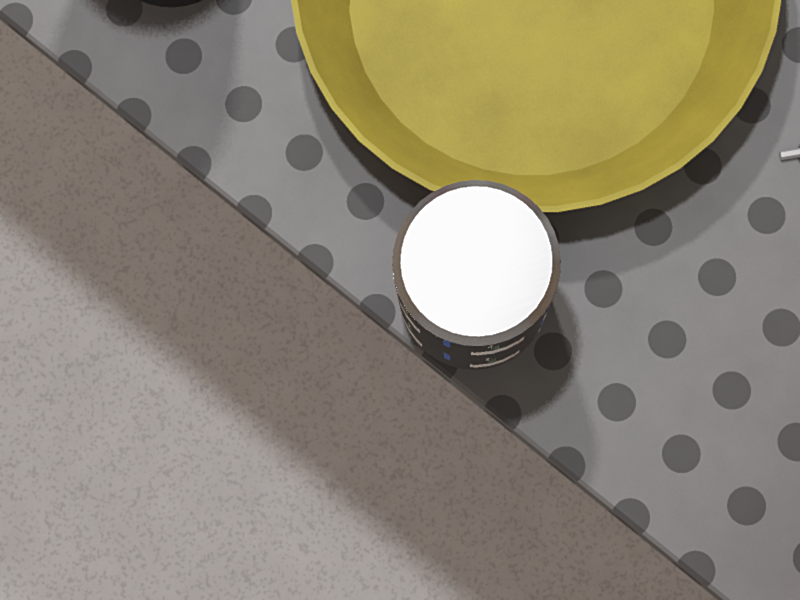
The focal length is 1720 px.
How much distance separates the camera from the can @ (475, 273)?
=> Approximately 74.9 cm.
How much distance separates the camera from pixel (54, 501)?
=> Approximately 168.1 cm.
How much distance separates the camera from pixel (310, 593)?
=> Approximately 166.1 cm.
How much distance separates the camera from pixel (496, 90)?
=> Approximately 87.0 cm.
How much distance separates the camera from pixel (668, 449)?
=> Approximately 84.6 cm.
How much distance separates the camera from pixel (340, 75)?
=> Approximately 84.9 cm.
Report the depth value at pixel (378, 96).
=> I'd say 87.0 cm.
